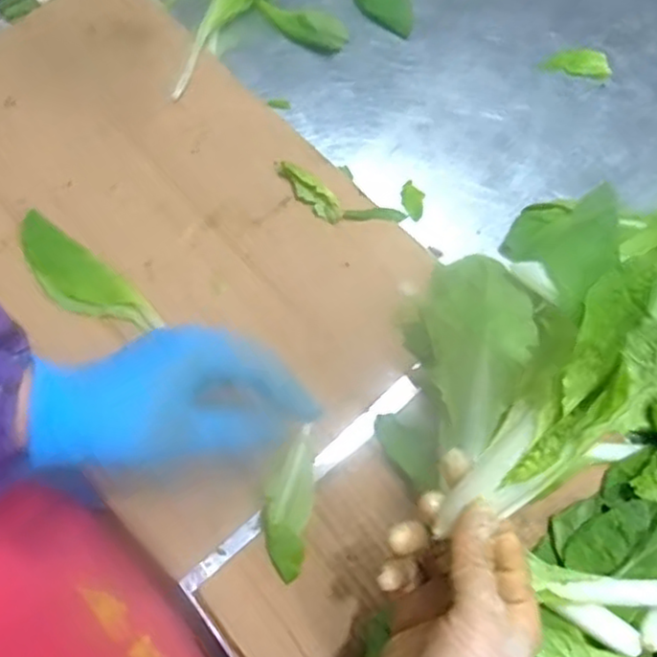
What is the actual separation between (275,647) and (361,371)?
183mm

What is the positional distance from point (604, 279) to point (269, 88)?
0.337 meters

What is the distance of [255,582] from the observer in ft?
1.411

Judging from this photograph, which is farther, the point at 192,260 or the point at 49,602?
the point at 192,260

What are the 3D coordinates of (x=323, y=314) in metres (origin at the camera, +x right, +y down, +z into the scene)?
(-0.004, -0.010, 0.508)

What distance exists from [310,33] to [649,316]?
0.388 m

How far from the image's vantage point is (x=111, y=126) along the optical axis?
531mm

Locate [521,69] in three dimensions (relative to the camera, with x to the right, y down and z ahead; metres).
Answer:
(0.157, -0.213, 0.581)

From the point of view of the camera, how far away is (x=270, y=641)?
0.422m

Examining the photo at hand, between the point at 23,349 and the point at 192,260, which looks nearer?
the point at 23,349

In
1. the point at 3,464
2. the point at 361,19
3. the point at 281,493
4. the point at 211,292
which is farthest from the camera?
the point at 361,19

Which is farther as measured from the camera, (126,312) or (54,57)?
(54,57)

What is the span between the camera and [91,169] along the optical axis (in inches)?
20.32

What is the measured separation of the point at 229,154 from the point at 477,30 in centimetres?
24.1

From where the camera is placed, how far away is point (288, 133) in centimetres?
53.8

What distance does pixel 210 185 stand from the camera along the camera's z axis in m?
0.522

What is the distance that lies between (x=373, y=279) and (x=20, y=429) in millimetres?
276

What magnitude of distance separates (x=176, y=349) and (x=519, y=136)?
1.151 ft

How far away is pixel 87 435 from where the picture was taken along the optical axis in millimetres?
330

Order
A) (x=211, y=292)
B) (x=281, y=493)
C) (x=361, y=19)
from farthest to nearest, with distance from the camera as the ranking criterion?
(x=361, y=19) → (x=211, y=292) → (x=281, y=493)

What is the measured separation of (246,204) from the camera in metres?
0.519

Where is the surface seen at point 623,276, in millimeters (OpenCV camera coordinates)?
(130, -24, 324)

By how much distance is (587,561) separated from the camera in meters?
0.437
